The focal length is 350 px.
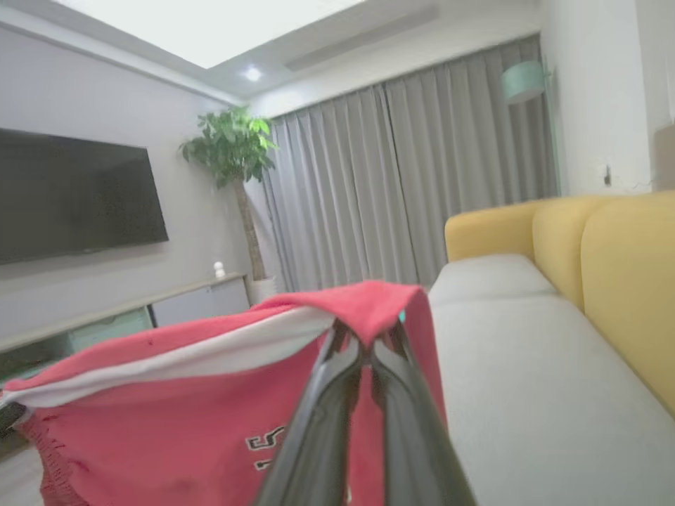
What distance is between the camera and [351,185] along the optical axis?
374.9 centimetres

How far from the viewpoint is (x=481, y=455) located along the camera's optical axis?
477 mm

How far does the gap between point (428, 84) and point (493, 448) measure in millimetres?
3506

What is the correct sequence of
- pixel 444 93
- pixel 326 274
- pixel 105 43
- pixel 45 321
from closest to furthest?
pixel 45 321 → pixel 105 43 → pixel 444 93 → pixel 326 274

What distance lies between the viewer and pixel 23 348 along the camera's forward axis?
5.934 feet

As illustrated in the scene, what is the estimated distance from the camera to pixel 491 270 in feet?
5.981

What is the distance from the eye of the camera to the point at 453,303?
52.90 inches

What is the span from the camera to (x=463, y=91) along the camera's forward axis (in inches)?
127.95

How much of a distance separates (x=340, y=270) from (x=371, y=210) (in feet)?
2.480

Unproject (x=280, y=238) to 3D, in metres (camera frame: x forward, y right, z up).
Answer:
(4.116, -0.660, 0.161)

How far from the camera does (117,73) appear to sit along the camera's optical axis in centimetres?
273.4

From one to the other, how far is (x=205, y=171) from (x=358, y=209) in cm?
151.1

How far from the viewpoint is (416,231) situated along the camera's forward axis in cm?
354.0

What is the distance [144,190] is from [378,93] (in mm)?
2313

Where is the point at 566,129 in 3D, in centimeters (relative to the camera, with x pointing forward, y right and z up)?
(247.1, 167.8, 91.0)

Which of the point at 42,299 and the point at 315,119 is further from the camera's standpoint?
the point at 315,119

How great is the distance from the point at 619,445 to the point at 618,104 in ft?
5.389

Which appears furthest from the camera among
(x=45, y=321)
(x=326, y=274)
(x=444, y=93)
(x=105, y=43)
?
(x=326, y=274)

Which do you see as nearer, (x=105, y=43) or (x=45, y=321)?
(x=45, y=321)

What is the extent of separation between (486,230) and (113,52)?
3.021 m

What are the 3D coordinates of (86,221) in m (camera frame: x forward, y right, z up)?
(2.267, -1.565, 0.196)

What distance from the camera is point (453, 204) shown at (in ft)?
11.082

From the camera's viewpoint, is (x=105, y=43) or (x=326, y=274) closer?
(x=105, y=43)
